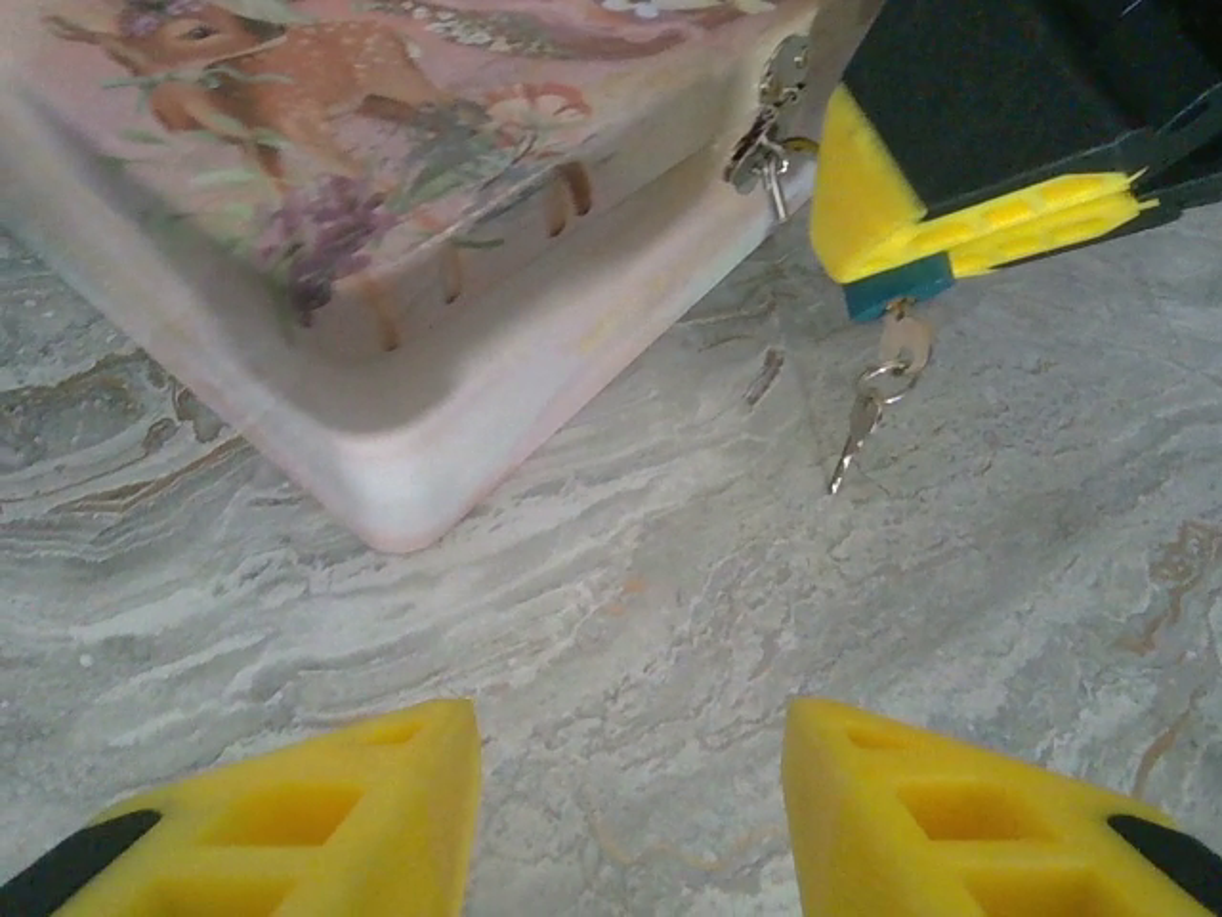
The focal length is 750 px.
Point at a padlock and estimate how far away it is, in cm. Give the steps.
Position in the image: (894, 289)
Opposite edges: (846, 306), (951, 271)
Size in the image = √((951 − 846)² + (306 − 271)²) = 111 px
Physical size ≈ 2.5 cm
Depth = focal length × physical size / size in the image = 750 × 2.5 / 111 = 16.9 cm
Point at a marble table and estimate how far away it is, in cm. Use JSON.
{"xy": [631, 614], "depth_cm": 17.3}
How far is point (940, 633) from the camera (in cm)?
17.9
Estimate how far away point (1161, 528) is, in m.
0.204
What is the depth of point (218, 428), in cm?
18.6
